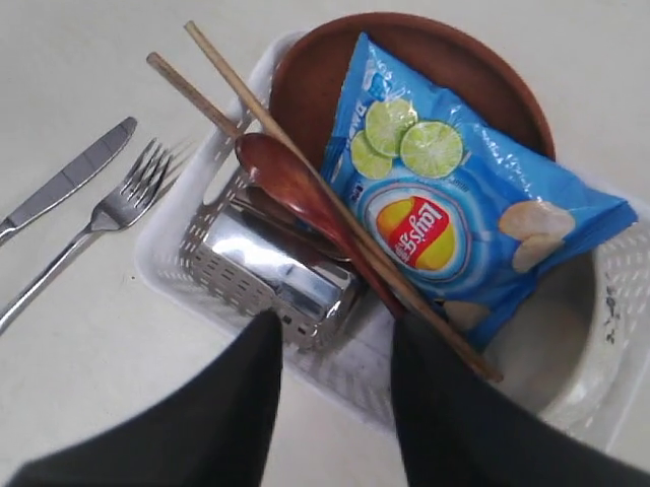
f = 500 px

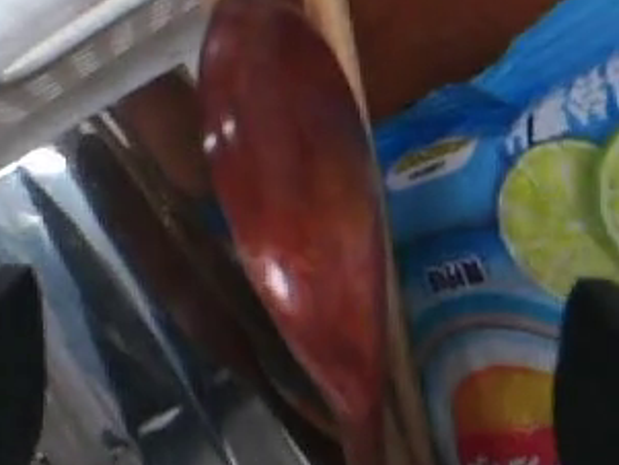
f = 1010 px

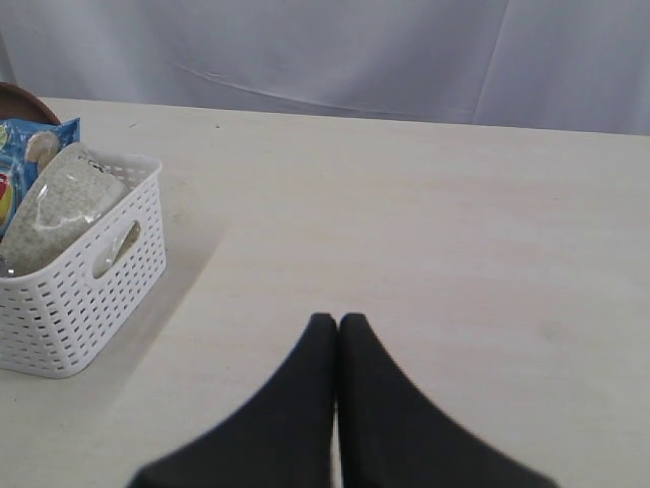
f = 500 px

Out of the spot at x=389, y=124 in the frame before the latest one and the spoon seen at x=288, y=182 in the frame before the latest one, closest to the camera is the spoon seen at x=288, y=182 in the frame before the latest one.
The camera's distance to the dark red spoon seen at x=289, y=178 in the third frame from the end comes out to 21.9 centimetres.
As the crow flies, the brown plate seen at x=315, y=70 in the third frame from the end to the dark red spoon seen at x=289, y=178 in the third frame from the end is 6.4 centimetres.
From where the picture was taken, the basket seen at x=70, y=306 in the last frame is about 30.0 centimetres away.
